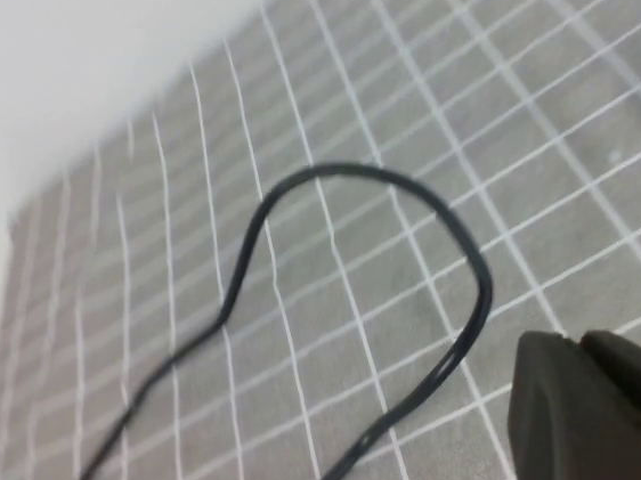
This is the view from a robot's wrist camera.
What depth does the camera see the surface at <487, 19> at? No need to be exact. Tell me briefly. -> 47 centimeters or so.
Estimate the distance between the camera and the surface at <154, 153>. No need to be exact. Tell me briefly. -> Its depth is about 68 centimeters.
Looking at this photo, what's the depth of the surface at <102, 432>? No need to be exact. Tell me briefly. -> Depth: 50 centimeters.
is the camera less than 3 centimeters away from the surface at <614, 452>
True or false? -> False.
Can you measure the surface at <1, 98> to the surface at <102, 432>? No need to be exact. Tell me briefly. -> Around 38 centimeters, point to point.
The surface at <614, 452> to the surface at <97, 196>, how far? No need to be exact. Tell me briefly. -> That's roughly 69 centimeters.
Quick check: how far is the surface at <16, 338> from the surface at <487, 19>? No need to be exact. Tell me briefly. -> Somewhere around 51 centimeters.
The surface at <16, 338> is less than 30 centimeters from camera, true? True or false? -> False.
